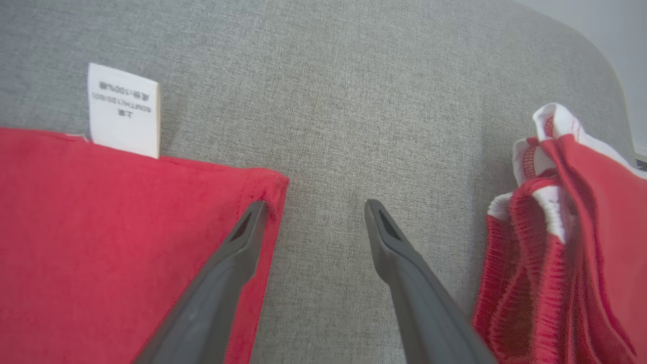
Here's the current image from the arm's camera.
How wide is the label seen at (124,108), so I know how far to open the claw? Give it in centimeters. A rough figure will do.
The physical width of the label seen at (124,108) comes out to 3 centimeters.

